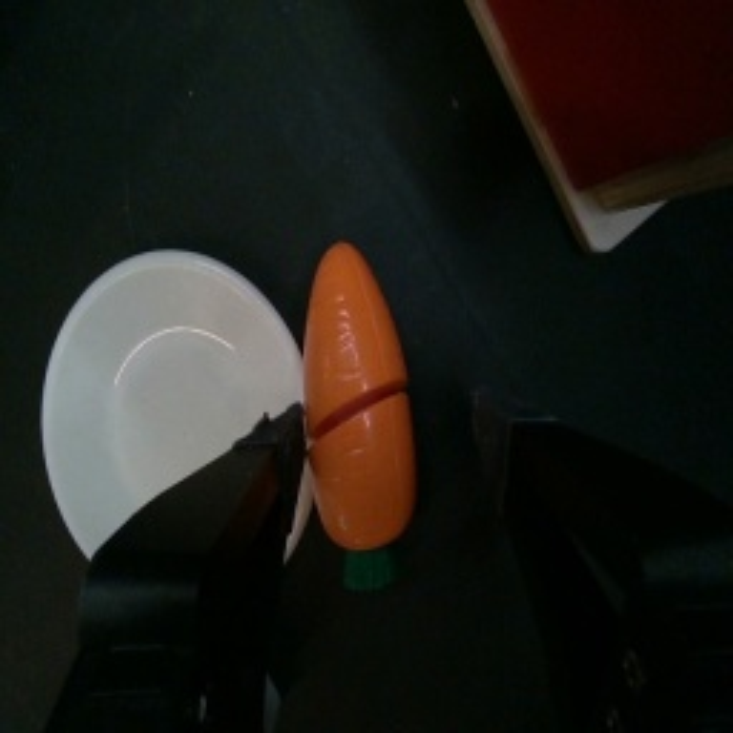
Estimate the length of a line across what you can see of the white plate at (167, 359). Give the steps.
Physical span ~ 8.2 cm
Edge pixels: (46, 452), (258, 296)
Span in the image = sqrt((258 - 46)**2 + (452 - 296)**2) = 263 px
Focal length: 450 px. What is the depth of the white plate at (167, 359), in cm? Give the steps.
Distance = focal length * physical span / span in the image = 450 * 8.2 / 263 = 14.0 cm
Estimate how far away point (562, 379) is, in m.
0.150
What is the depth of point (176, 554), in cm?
7.6
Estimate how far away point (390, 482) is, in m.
0.132
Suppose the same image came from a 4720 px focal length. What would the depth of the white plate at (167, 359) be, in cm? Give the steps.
Distance = focal length * physical span / span in the image = 4720 * 8.2 / 263 = 147.2 cm
